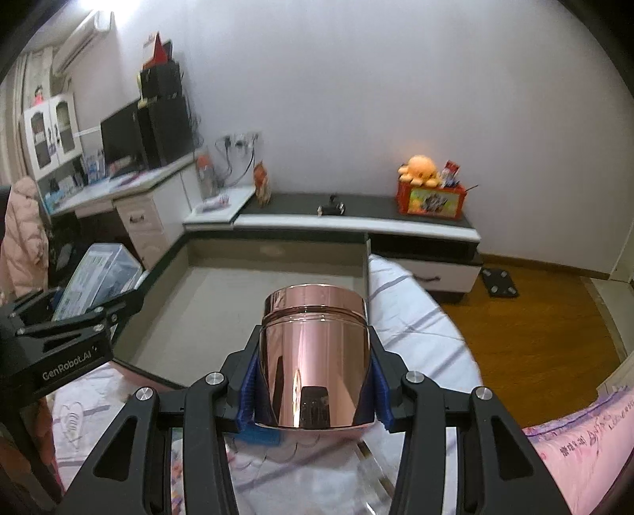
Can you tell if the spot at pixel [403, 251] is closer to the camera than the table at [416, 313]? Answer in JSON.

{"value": false}

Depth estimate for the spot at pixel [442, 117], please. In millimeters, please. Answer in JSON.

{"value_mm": 917}

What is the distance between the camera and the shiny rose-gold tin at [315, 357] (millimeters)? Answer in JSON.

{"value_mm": 79}

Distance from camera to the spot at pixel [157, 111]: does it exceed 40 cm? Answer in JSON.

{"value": true}

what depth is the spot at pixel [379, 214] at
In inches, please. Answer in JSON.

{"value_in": 42.9}

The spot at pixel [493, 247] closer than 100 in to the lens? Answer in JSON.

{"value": true}

